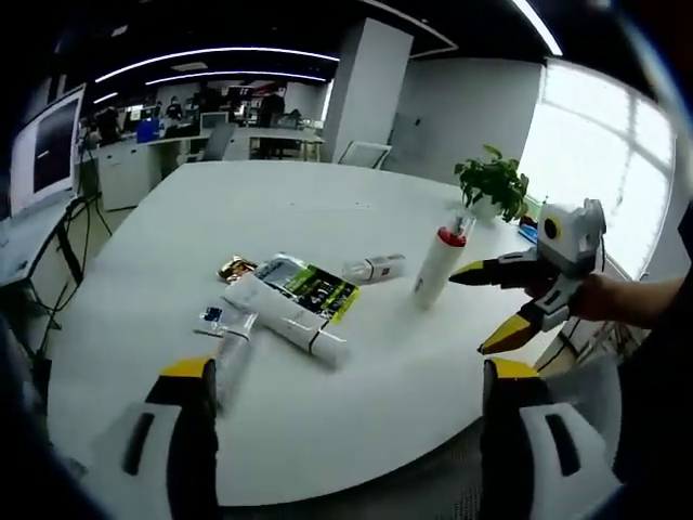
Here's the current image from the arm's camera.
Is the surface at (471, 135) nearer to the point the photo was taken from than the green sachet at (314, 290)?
no

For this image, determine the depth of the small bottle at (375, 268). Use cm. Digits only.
38.3

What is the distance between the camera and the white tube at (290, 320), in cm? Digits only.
25.7

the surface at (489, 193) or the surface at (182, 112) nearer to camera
surface at (489, 193)

